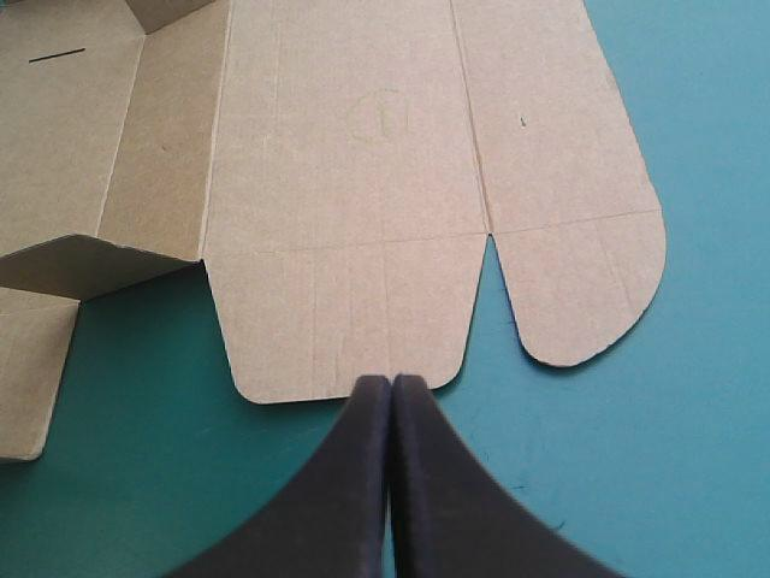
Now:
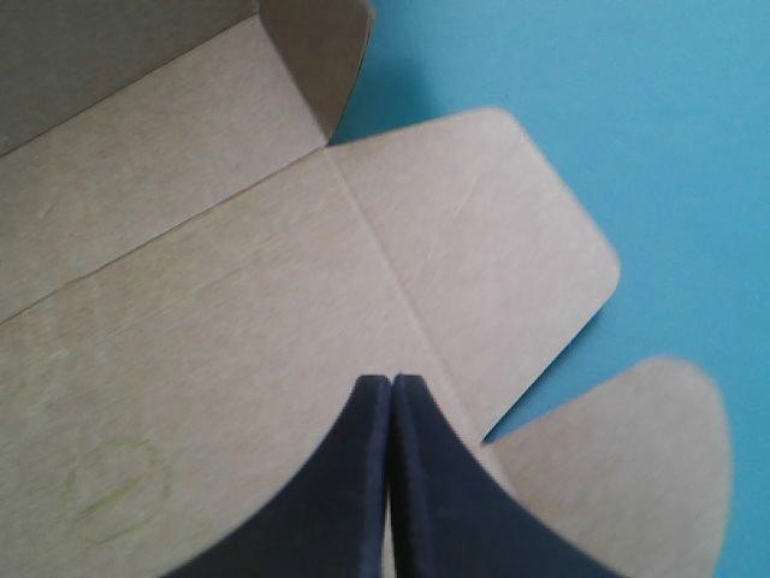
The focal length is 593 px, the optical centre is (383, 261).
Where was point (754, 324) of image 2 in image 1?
out of view
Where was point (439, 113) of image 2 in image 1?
hidden
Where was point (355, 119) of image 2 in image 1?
hidden
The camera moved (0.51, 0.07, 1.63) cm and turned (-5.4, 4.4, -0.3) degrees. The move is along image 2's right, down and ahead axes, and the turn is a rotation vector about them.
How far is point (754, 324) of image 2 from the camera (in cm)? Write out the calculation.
Same point in image 1: out of view, so can't triangulate
Depth by eye ≈ 29.1 cm
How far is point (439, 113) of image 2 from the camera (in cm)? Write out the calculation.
Same point in image 1: hidden, so can't triangulate
Depth by eye ≈ 36.8 cm
